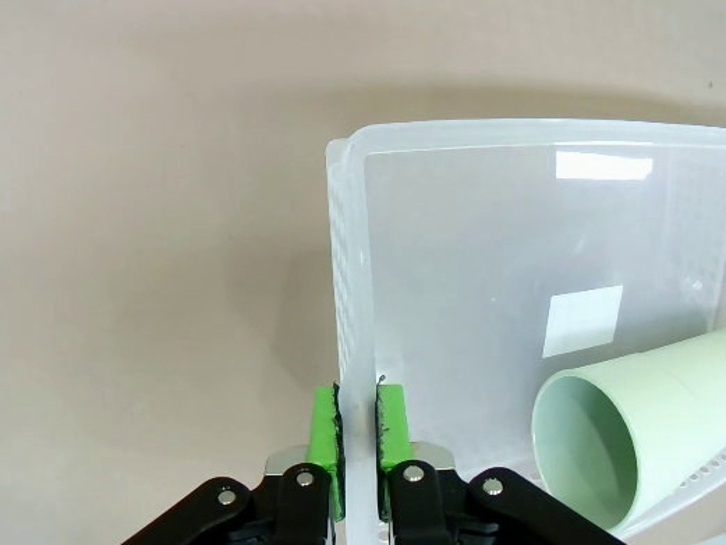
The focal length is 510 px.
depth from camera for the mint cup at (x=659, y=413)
around 19.6 centimeters
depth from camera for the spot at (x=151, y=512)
around 32.1 centimeters
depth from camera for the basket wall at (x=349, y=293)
around 14.5 centimeters
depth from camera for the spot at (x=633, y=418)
around 19.0 centimeters
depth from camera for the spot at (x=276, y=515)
around 9.2 centimeters
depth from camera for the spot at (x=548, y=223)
around 22.8 centimeters
